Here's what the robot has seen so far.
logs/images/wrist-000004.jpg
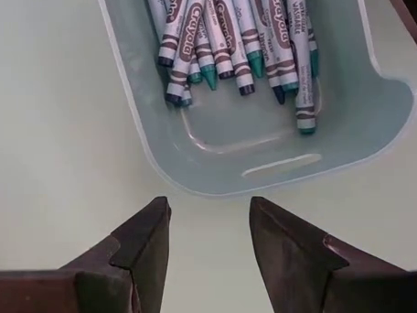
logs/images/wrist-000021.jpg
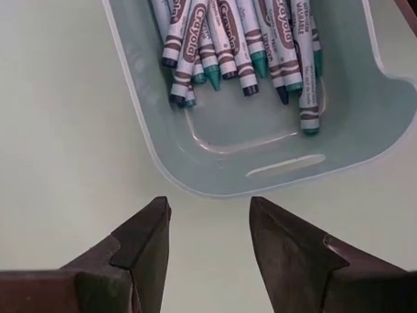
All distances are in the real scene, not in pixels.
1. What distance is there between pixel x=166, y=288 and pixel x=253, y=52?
The actual distance between pixel x=166, y=288 and pixel x=253, y=52 is close to 147 mm.
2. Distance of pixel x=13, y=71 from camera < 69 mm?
no
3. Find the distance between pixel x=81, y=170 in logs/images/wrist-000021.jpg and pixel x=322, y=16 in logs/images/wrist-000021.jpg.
distance from pixel x=81, y=170 in logs/images/wrist-000021.jpg to pixel x=322, y=16 in logs/images/wrist-000021.jpg is roughly 156 mm
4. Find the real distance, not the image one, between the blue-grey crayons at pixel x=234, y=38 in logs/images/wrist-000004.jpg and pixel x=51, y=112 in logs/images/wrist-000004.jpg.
A straight line from the blue-grey crayons at pixel x=234, y=38 in logs/images/wrist-000004.jpg to pixel x=51, y=112 in logs/images/wrist-000004.jpg would be 114 mm long.
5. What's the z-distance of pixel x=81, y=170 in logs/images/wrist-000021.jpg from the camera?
Pixel x=81, y=170 in logs/images/wrist-000021.jpg sits 175 mm from the camera.
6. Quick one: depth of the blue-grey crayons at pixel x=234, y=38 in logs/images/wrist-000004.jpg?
The camera depth at the blue-grey crayons at pixel x=234, y=38 in logs/images/wrist-000004.jpg is 157 mm.
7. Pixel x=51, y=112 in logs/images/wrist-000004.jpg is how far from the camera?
Pixel x=51, y=112 in logs/images/wrist-000004.jpg lies at roughly 171 mm from the camera.
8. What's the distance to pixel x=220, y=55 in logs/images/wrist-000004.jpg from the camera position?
Seen from the camera, pixel x=220, y=55 in logs/images/wrist-000004.jpg lies at a depth of 157 mm.
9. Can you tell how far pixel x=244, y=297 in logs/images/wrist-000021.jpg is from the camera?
The estimated depth of pixel x=244, y=297 in logs/images/wrist-000021.jpg from the camera is 181 mm.
